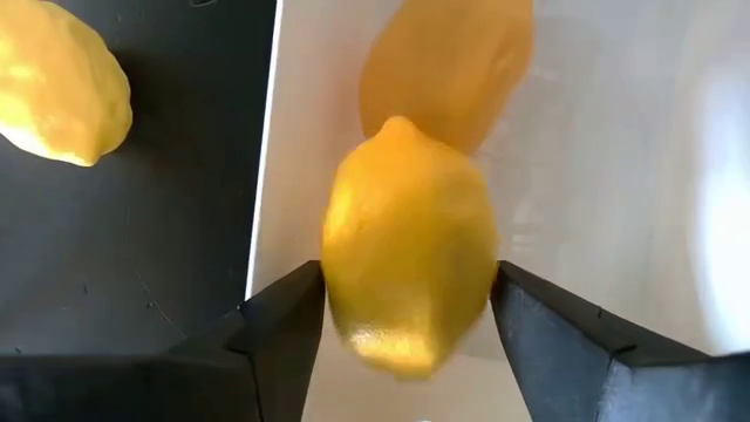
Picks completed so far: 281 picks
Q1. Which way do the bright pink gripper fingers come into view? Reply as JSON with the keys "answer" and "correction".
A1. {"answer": "from the bottom left and bottom right", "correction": "the gripper fingers are black, not bright pink"}

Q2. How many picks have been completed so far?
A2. 281 picks

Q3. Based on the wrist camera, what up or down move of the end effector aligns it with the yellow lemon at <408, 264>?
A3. 1.5 centimeters up

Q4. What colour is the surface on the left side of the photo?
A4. The surface on the left is black.

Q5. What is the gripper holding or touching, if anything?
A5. A yellow lemon

